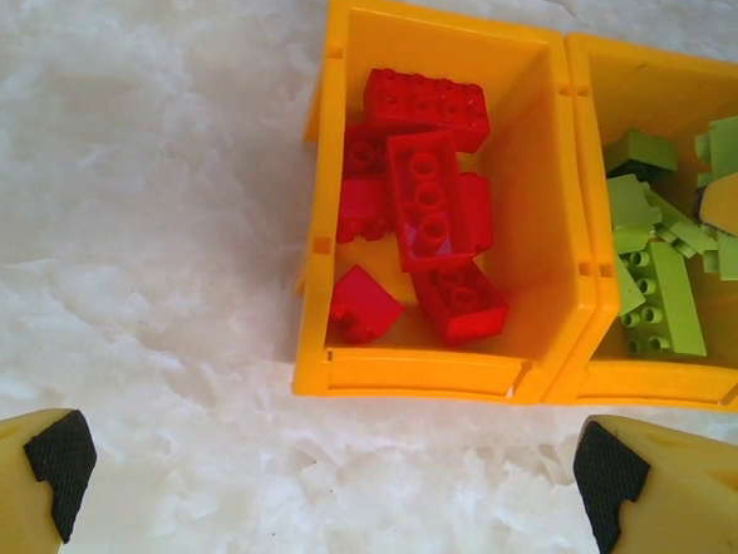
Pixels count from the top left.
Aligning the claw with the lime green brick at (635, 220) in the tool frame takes 0.159 m to the right and 0.024 m down.
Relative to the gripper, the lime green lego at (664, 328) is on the right.
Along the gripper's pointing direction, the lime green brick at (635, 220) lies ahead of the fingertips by 0.171 m.
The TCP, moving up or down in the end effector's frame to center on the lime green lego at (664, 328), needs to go 0.078 m down.
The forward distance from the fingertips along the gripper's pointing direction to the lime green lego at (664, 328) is 0.151 m.
